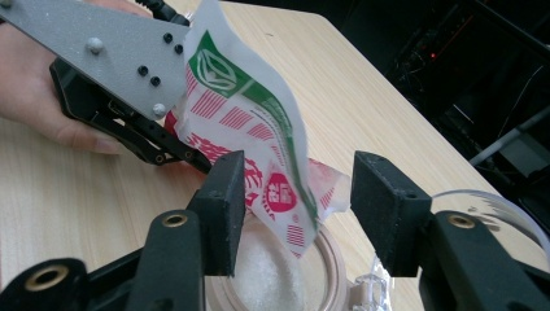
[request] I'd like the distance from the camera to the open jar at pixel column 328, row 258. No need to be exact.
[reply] 7 inches
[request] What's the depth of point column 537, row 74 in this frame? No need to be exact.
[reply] 54 inches
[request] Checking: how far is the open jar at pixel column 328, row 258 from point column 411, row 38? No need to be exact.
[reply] 66 inches
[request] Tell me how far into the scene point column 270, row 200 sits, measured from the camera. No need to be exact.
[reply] 6 inches
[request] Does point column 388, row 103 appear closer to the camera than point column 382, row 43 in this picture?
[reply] yep
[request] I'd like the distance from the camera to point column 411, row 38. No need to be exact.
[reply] 60 inches
